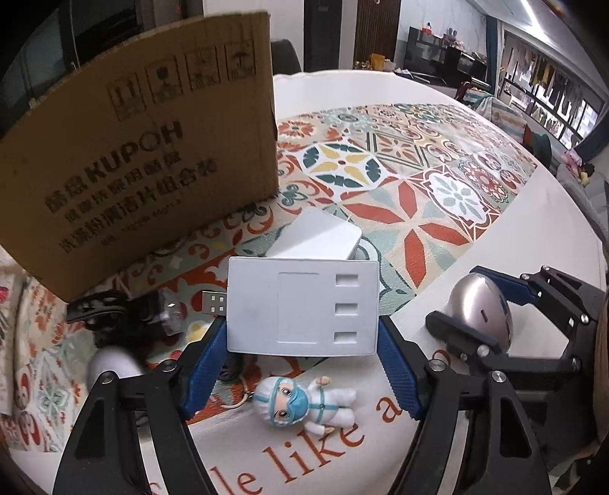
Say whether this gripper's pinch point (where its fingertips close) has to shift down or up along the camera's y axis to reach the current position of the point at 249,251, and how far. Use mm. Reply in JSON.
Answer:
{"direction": "up", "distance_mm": 40}

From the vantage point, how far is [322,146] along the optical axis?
0.246 m

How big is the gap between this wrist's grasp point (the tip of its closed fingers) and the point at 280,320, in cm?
2.4

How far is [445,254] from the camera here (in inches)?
6.48

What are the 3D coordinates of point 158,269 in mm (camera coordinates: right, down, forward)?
(-110, 8, 155)

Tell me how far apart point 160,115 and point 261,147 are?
7.1 centimetres

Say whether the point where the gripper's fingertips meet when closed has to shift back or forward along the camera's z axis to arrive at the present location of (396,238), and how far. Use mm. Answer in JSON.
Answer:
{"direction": "forward", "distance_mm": 42}

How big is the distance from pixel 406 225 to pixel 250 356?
0.154 meters

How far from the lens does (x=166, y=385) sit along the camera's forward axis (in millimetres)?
60

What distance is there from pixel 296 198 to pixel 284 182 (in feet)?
0.083

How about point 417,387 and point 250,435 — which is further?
point 250,435

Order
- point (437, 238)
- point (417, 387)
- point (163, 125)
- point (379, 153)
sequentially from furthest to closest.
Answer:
1. point (379, 153)
2. point (437, 238)
3. point (163, 125)
4. point (417, 387)

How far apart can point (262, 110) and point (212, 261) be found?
0.108 metres

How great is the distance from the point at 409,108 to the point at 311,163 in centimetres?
31.5

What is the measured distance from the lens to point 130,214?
0.123 metres

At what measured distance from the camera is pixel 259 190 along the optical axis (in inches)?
6.87

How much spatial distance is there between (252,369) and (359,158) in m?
0.226

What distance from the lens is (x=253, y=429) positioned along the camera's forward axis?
0.332 feet

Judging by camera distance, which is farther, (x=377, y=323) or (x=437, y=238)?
(x=437, y=238)

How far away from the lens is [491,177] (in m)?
0.238

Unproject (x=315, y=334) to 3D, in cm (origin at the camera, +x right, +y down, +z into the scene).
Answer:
(0.6, 3.6, 10.8)

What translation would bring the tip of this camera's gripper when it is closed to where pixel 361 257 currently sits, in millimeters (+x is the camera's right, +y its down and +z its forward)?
(42, -35, 32)

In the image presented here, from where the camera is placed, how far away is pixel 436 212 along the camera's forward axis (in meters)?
0.190

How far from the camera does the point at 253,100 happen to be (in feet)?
0.367

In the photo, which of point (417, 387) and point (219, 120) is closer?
point (417, 387)

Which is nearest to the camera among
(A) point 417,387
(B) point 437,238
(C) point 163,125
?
(A) point 417,387

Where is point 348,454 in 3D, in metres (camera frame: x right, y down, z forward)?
(0.026, 0.107, 0.093)
